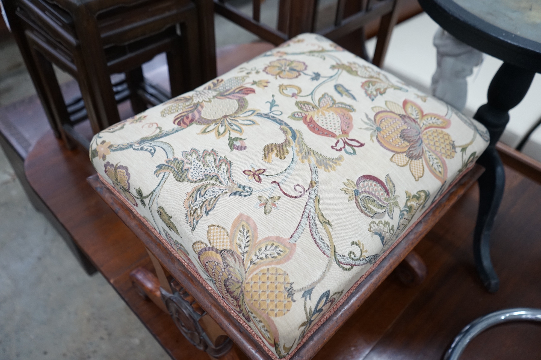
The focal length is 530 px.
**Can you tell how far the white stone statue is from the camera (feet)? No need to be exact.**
5 ft

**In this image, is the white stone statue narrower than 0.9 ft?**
yep

